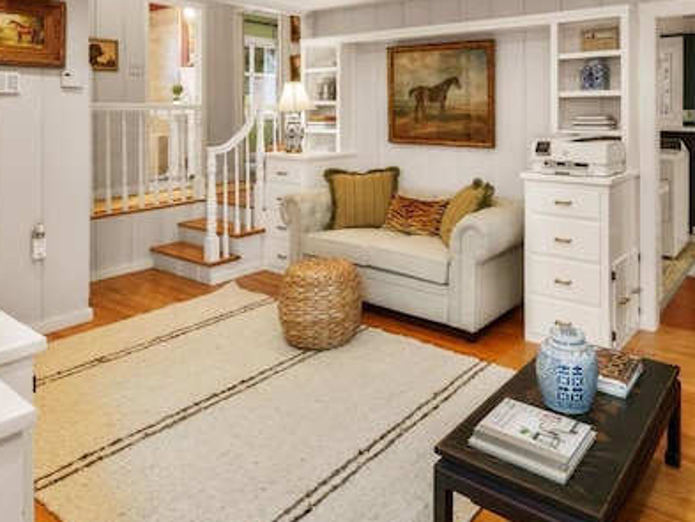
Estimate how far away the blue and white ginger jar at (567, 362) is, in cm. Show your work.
Edges: (567, 322), (567, 415)
Real span ~ 27.3 cm
Span in pixels = 415 - 322 = 93 px
Focal length ~ 600 px
Depth = focal length * real span / span in pixels = 600 * 27.3 / 93 = 176.1 cm
